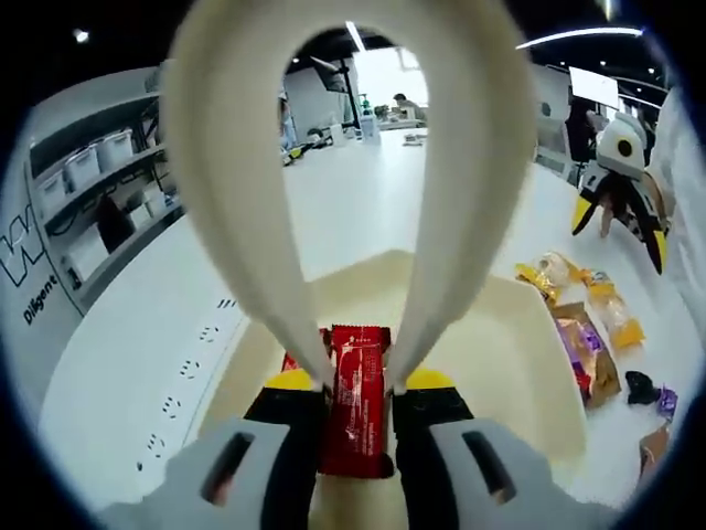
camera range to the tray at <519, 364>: 108 mm
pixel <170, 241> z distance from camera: 457 mm
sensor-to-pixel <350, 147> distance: 959 mm
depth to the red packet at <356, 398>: 98 mm
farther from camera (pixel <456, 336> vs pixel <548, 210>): pixel <548, 210>
